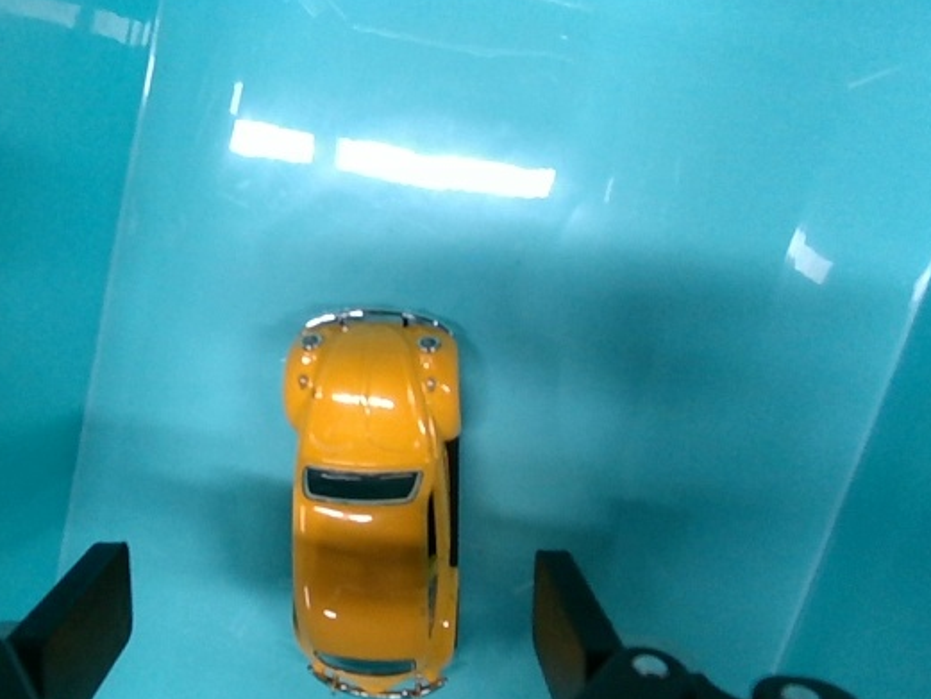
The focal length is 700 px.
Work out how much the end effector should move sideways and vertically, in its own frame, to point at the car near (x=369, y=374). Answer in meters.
To center the car near (x=369, y=374) on the tool axis, the gripper moves 0.008 meters to the right and 0.048 meters up.
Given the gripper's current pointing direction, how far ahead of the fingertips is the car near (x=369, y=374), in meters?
0.024 meters ahead.
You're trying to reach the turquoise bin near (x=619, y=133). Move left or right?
Right, judging by the image.
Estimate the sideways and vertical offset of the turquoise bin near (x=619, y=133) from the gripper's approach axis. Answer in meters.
The gripper should go 0.076 meters to the right and 0.113 meters up.
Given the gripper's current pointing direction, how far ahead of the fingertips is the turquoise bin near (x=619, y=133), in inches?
Looks like 1.3 inches.
